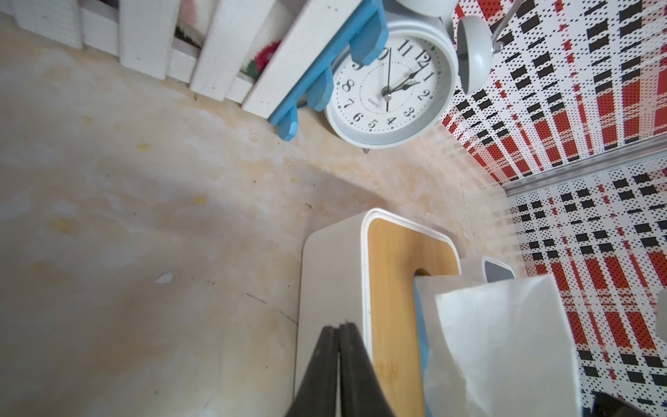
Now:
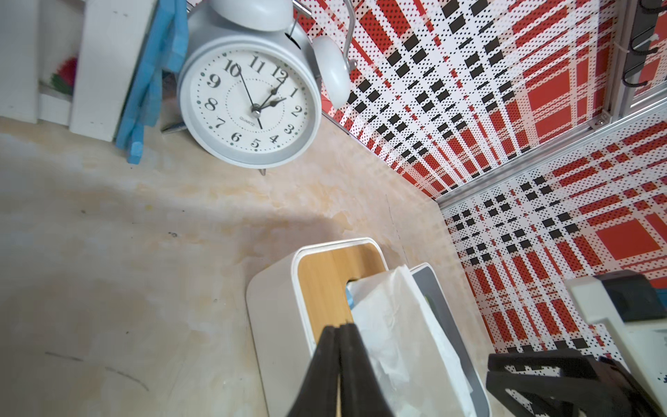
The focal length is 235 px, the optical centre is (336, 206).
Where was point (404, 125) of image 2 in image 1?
[489, 103]
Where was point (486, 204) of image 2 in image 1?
[563, 198]
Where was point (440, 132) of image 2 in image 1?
[529, 113]
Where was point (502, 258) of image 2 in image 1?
[572, 257]
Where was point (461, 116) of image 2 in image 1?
[560, 96]
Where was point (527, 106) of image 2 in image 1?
[652, 88]
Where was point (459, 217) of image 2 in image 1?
[526, 207]
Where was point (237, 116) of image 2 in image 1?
[366, 98]
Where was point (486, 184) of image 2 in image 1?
[568, 175]
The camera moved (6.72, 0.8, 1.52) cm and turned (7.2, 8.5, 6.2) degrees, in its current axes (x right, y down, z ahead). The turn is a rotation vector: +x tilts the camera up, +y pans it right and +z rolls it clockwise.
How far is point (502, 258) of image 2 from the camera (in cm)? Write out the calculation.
Same point in image 1: (572, 257)
Lens distortion: small
Without the rotation = (572, 257) rotated by (-7.2, -8.5, -6.2) degrees = (521, 259)
Shift in x = 521 - 502 = 19 px
Pixels from centre = 521 - 336 = 185 px
Depth = (focal length * move right - pixels from centre * move ahead) / shift = (235 * 6.72 - 185 * 1.52) / 19 = (1579.2 - 281.2) / 19 = 1298 / 19 = 68.3 cm
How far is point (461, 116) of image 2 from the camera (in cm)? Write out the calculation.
Same point in image 1: (560, 96)
Lens distortion: small, but non-square pixels can throw off triangulation
Depth ~ 54.7 cm
